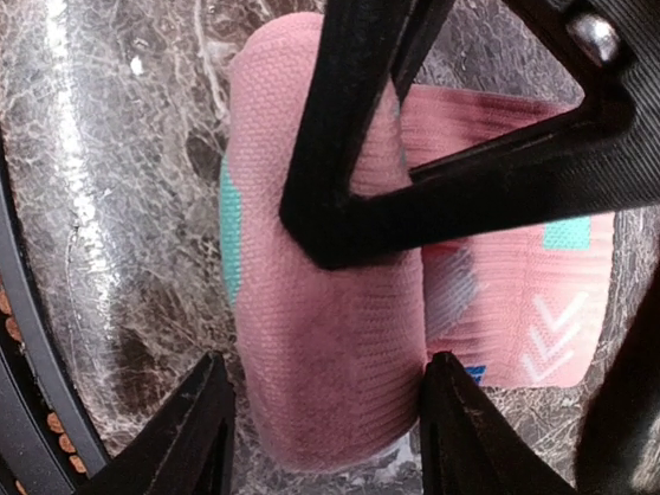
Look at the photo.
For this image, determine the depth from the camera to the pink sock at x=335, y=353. The pink sock at x=335, y=353 sits about 67 millimeters away.
